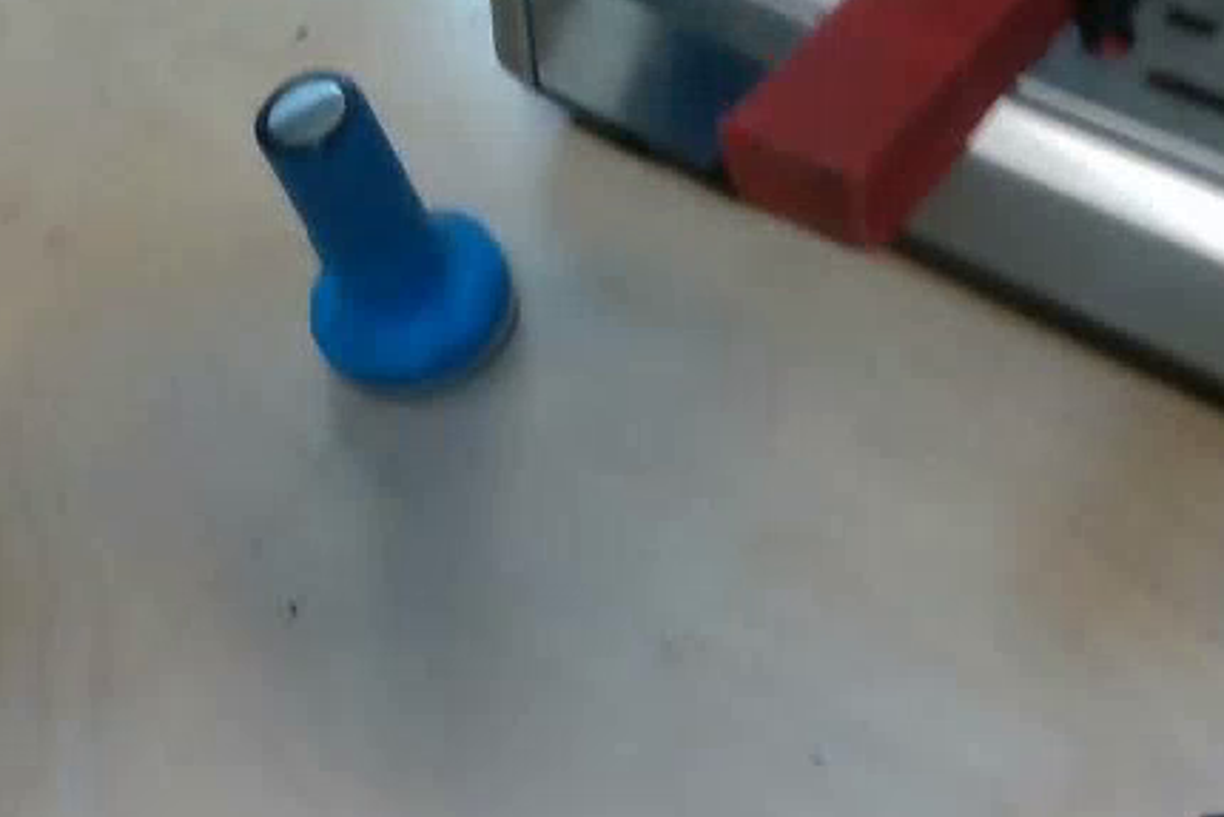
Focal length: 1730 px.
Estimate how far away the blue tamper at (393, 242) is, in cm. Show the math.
Physical size ≈ 7.3 cm
Edges: (347, 79), (435, 385)
Size in the image = √((435 - 347)² + (385 - 79)²) = 318 px
Depth = focal length · physical size / size in the image = 1730 · 7.3 / 318 = 39.7 cm
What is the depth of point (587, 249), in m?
0.43
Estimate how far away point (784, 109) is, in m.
0.21
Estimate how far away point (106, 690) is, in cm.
39.9
